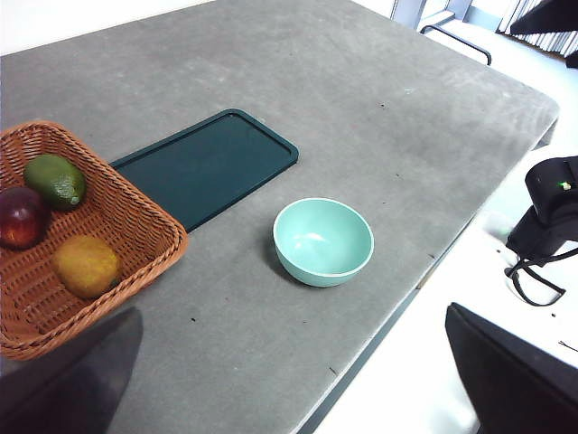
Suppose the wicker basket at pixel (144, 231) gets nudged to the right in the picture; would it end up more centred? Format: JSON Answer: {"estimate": "yes"}
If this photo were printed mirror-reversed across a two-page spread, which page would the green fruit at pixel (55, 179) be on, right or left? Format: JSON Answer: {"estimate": "right"}
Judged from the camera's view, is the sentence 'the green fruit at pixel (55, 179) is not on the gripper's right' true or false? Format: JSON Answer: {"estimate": "true"}
